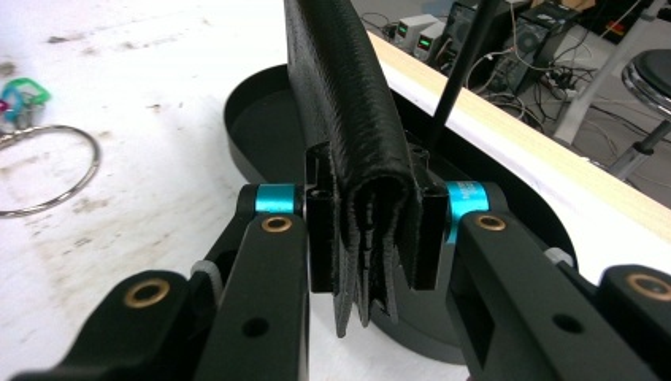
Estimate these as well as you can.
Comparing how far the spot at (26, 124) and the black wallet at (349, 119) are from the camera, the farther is the spot at (26, 124).
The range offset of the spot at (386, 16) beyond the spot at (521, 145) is 167 cm.
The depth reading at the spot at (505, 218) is 8 cm.
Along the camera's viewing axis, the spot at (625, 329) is 6 cm out.
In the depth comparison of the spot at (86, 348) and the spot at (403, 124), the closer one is the spot at (86, 348).
